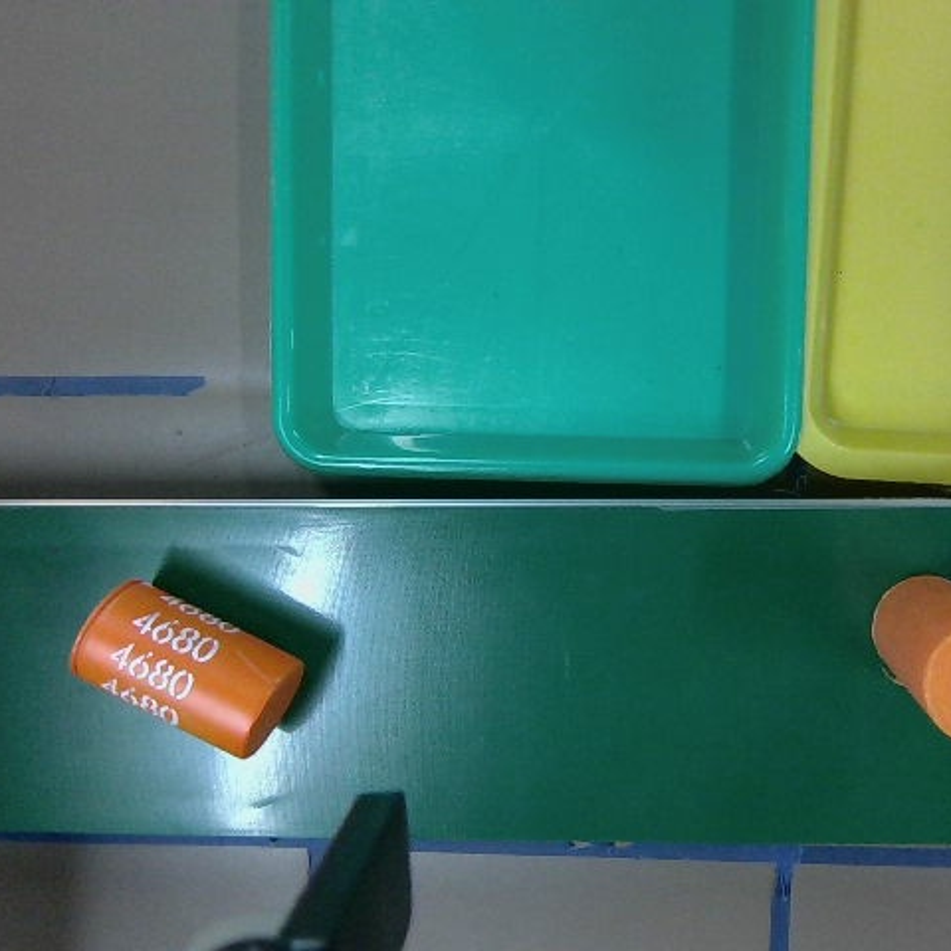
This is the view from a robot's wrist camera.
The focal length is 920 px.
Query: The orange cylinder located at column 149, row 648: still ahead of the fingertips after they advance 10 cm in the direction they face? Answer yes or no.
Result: yes
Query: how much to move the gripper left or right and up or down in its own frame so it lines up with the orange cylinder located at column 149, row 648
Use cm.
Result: 20.5 cm left; 3.8 cm down
